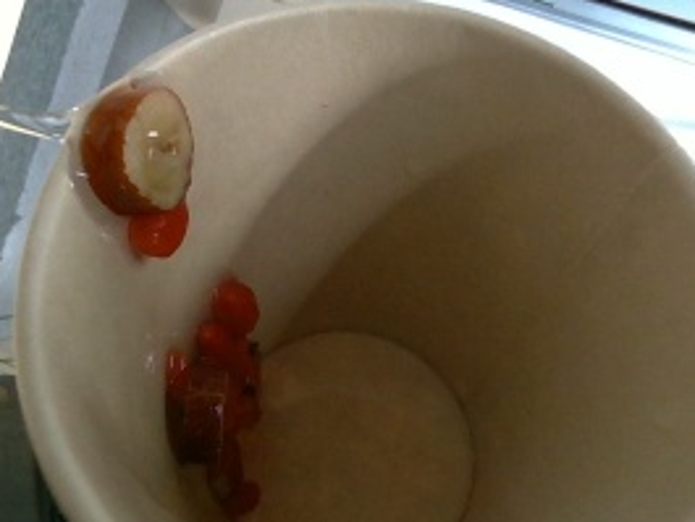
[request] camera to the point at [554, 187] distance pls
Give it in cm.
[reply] 9
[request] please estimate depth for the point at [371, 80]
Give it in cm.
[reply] 9
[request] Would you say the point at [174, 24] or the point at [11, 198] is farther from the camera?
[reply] point at [174, 24]
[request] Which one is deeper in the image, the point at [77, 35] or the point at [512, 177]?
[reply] point at [77, 35]
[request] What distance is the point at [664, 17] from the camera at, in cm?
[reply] 136
